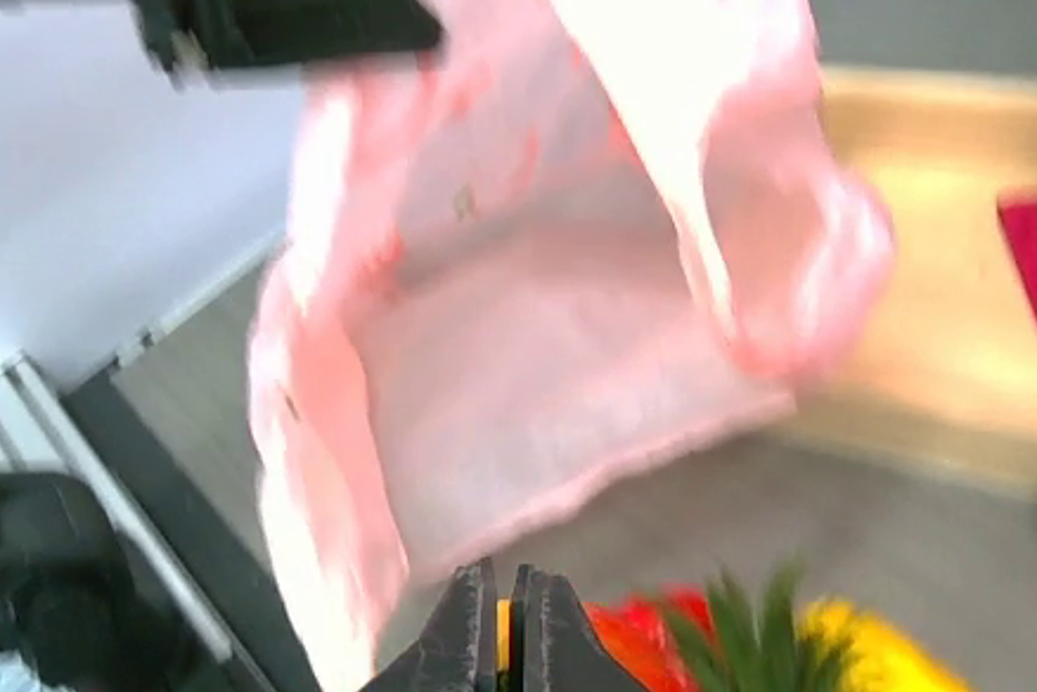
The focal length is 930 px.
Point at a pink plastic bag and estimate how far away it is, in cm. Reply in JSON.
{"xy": [583, 250], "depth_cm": 41.6}
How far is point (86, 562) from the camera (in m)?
0.418
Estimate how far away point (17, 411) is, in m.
0.668
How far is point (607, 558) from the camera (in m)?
0.493
